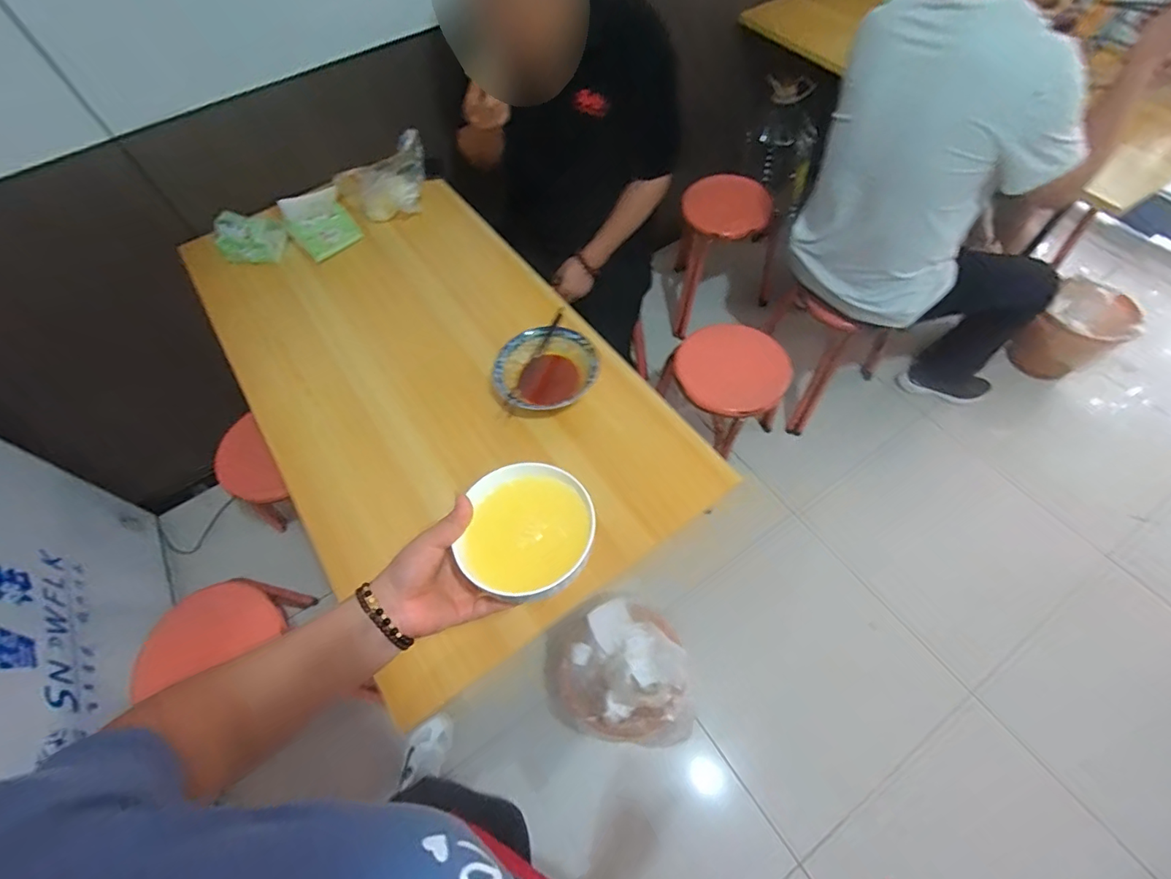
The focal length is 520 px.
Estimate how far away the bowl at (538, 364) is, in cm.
91.6
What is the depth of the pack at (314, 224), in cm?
110.7
